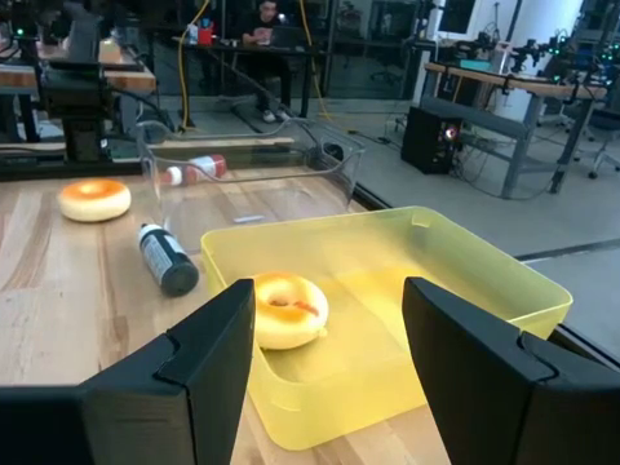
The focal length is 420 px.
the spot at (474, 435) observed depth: 2.9 inches
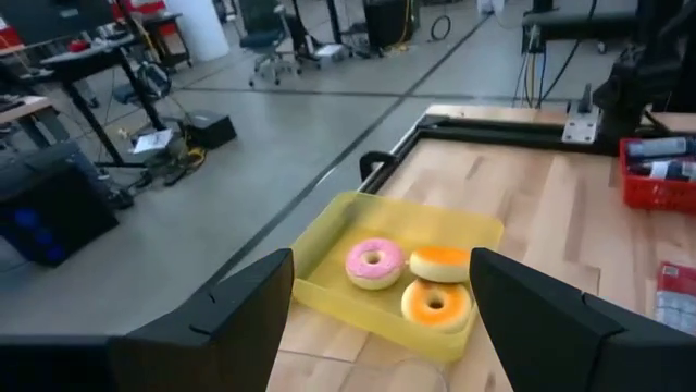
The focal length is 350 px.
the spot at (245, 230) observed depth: 86.4 inches
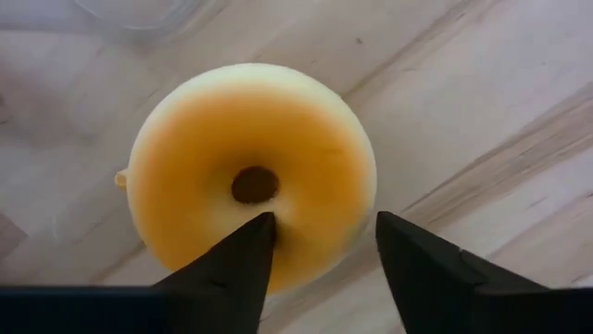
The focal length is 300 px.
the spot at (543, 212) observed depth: 5.0 inches
